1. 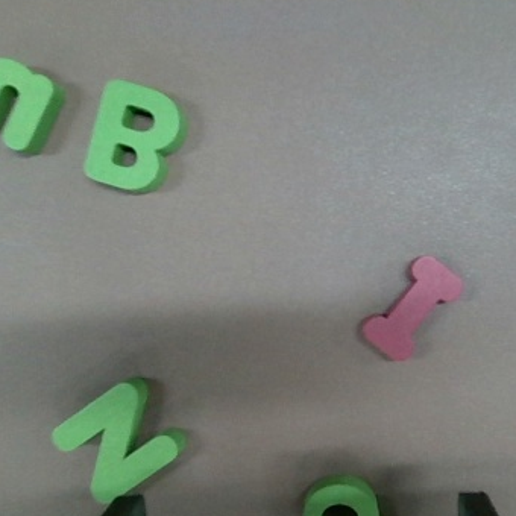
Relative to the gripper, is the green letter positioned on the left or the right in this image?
Left.
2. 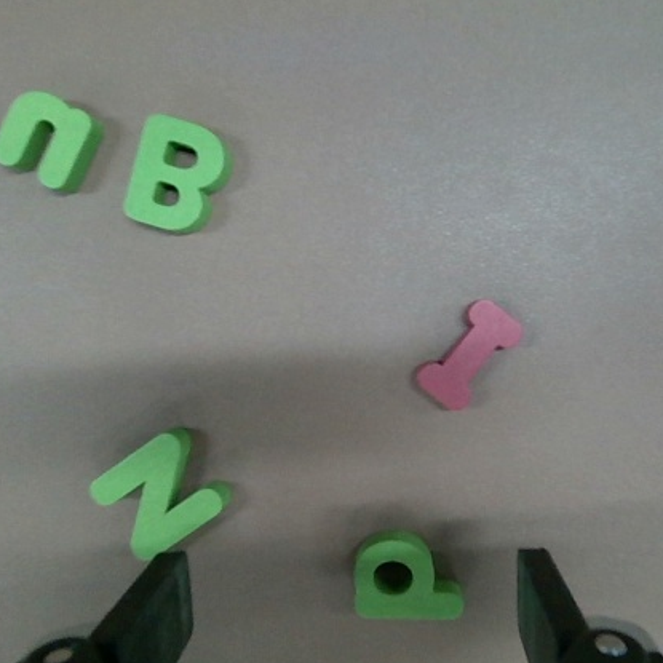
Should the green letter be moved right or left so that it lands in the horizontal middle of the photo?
Right.
